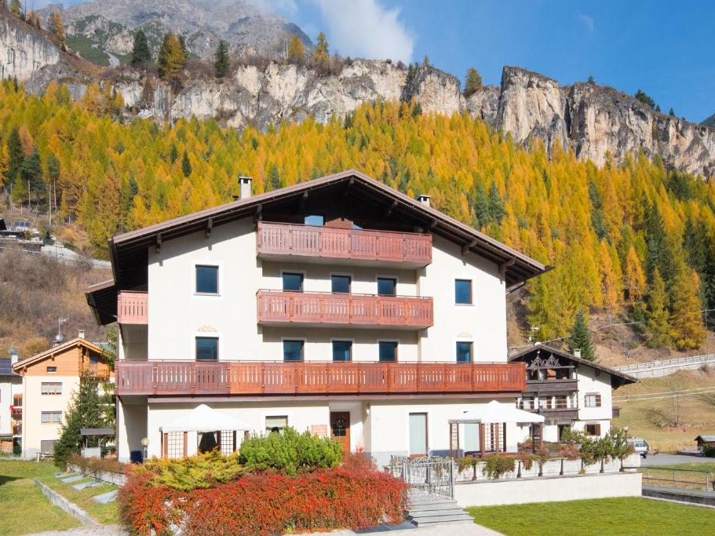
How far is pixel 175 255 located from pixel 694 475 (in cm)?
2547

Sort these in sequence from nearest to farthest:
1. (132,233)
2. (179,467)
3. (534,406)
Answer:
1. (179,467)
2. (132,233)
3. (534,406)

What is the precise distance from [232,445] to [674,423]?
48296mm

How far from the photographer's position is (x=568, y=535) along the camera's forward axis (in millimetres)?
19896

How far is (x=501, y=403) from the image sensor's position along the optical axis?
31.4 meters

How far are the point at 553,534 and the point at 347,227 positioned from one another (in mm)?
15295

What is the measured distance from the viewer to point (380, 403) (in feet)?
97.8

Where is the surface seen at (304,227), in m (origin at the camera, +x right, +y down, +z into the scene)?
(-2.04, -1.53, 29.59)

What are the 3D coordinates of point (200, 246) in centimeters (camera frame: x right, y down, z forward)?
(-590, -83, 2921)

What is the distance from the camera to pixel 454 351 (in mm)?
32167

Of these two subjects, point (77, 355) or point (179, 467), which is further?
point (77, 355)

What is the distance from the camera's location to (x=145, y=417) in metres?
30.2

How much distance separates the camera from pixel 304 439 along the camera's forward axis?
21.6 meters

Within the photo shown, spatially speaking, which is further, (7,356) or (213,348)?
(7,356)

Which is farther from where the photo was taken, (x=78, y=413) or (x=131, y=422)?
(x=78, y=413)

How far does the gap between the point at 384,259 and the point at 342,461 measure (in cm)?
1016

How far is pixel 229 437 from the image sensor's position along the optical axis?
27988 millimetres

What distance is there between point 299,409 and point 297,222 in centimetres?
730

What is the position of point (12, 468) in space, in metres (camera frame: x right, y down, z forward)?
(-18.11, 10.50, 40.88)

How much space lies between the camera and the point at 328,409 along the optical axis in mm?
29299

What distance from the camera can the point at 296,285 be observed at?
30.8 metres

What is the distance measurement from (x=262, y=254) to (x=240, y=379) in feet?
15.7

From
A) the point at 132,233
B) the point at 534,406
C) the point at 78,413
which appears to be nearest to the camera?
the point at 132,233
